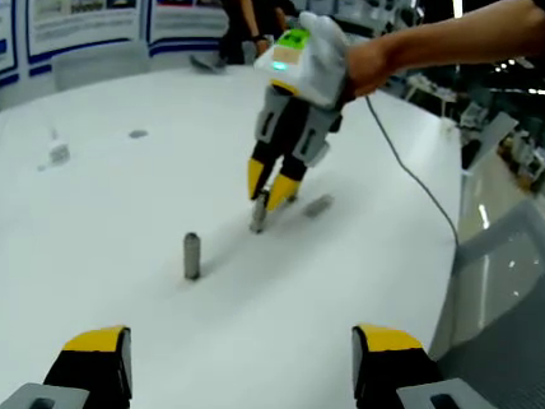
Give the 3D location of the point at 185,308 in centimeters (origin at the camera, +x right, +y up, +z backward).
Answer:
(-7.9, -9.8, -22.9)

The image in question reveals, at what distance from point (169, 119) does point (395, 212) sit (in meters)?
0.51

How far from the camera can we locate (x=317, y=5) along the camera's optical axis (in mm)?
2106

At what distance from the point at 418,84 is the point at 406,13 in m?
2.52

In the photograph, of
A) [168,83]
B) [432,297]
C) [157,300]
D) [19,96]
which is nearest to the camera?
[157,300]

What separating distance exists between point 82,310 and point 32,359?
2.98 inches

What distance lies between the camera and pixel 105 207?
30.7 centimetres

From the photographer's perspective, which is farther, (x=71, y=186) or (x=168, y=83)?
(x=168, y=83)

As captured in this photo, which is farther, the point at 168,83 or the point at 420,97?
the point at 420,97

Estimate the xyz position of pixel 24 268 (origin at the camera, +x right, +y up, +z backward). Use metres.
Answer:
(-0.272, -0.073, -0.200)

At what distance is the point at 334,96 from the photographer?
22.4 centimetres

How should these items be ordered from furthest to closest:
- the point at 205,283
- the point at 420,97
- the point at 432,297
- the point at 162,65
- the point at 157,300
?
1. the point at 420,97
2. the point at 162,65
3. the point at 432,297
4. the point at 205,283
5. the point at 157,300

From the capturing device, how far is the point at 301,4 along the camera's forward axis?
7.158 ft

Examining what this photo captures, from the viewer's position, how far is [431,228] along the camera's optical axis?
0.41 meters

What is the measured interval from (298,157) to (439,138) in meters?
1.01

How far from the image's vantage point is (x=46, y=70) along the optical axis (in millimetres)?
1241

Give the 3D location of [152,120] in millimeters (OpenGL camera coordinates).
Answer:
(-268, 193, -548)

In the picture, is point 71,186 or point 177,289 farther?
point 71,186

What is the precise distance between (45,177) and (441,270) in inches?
24.94

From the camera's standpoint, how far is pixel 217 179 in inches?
15.99

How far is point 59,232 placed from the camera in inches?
10.00

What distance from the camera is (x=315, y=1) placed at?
2095 millimetres

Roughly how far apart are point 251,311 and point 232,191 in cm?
19.3
